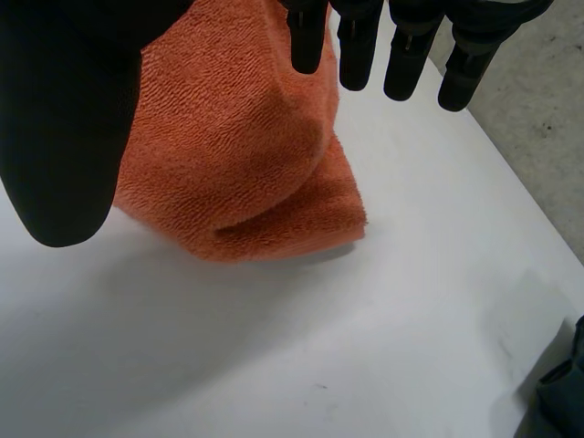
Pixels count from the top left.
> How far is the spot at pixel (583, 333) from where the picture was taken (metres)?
around 0.318 metres
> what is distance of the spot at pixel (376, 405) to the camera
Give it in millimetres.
around 190 millimetres
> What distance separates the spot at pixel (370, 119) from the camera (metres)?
around 0.369 metres
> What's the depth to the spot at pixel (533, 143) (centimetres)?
around 58.5 centimetres
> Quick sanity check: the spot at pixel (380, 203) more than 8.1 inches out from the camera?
yes
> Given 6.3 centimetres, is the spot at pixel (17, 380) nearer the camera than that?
no
